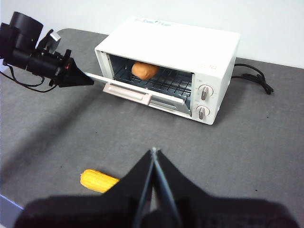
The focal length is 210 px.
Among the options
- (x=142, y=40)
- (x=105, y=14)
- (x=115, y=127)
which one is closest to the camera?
(x=142, y=40)

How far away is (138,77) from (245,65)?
42.8 centimetres

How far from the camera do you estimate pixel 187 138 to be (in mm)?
627

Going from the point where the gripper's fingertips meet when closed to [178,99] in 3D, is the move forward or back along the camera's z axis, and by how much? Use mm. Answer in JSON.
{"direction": "forward", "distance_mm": 439}

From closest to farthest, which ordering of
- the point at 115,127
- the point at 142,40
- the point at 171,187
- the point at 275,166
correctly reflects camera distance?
1. the point at 171,187
2. the point at 275,166
3. the point at 142,40
4. the point at 115,127

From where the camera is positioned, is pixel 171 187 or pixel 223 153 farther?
pixel 223 153

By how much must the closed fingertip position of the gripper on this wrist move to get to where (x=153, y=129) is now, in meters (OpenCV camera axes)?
(-0.007, 0.025, 0.520)

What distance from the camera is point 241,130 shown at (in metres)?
0.635

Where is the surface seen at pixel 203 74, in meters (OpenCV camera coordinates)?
(0.111, -0.090, 0.502)

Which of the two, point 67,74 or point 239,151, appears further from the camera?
point 239,151

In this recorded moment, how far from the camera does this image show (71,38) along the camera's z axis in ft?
3.445

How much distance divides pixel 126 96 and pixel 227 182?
0.364 m

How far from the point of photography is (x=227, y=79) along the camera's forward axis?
61.5 cm

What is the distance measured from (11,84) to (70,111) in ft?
1.043

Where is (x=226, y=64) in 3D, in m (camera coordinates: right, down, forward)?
(0.170, -0.116, 0.515)

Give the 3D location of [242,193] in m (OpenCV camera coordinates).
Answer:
(0.207, 0.192, 0.514)

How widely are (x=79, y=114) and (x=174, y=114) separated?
1.041 feet

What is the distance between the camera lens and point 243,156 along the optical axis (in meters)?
0.578

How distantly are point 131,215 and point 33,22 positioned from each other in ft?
1.811

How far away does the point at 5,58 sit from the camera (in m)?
0.479

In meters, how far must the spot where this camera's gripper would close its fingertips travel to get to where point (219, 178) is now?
0.460

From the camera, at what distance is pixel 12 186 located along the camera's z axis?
559 millimetres

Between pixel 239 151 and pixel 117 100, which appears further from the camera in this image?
pixel 117 100

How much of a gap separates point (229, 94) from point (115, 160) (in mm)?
437

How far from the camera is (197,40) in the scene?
0.596m

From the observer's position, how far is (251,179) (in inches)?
21.06

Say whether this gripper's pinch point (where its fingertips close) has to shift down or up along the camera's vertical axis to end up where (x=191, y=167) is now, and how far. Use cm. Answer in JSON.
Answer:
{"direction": "down", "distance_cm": 11.8}
